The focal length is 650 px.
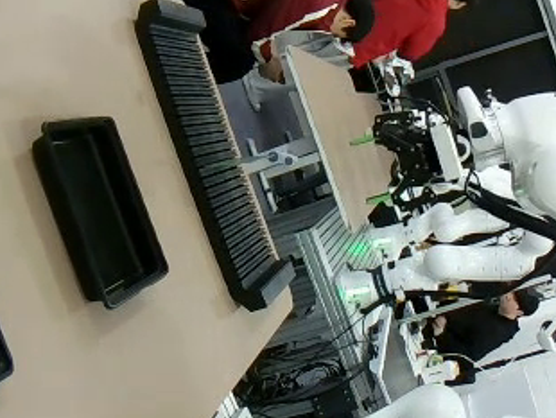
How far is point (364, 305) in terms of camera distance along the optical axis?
2.19m

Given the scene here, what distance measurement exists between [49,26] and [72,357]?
37.0cm

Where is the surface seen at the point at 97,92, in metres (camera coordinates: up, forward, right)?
(0.143, 0.759, -0.219)

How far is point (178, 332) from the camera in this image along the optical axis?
0.77 m

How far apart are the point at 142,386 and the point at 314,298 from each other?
1.44 m

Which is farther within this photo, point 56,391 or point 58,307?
point 58,307

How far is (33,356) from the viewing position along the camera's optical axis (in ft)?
1.70

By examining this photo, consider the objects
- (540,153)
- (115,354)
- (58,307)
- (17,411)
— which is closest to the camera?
(17,411)

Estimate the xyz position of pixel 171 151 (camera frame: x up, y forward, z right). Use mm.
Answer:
(82, 905, -151)

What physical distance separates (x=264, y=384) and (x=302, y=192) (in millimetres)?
734

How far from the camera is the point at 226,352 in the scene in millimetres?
872

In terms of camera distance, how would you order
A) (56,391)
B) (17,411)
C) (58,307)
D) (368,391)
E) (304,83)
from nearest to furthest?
(17,411) → (56,391) → (58,307) → (304,83) → (368,391)

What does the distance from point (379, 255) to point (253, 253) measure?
1.30 m

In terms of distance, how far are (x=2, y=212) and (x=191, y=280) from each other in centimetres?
34.1

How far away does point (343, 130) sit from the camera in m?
2.35

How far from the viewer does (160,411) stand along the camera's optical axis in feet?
2.19

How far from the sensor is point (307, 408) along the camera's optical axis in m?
2.25

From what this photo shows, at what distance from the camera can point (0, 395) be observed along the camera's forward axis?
46.3 cm

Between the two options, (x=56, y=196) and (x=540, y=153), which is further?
(x=540, y=153)

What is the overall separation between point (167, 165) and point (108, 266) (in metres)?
0.25

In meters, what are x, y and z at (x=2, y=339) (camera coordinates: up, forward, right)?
(-0.093, 0.453, -0.210)

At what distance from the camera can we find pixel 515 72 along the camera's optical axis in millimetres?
4659

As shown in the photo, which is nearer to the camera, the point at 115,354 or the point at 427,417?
the point at 115,354
